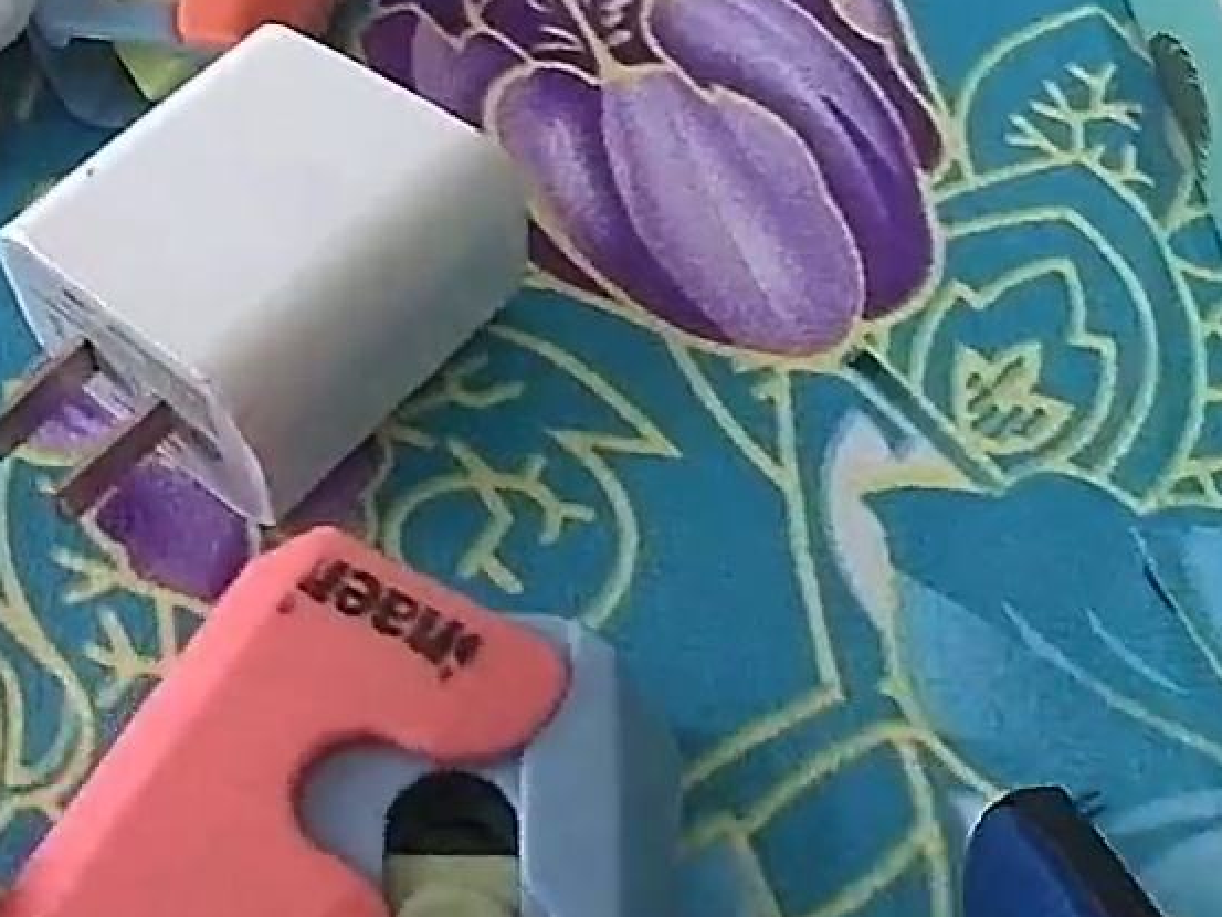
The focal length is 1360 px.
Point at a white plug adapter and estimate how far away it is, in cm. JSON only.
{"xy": [288, 241], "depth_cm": 13.2}
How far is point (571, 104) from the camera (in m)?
0.175
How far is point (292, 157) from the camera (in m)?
0.139
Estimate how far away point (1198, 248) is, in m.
0.157
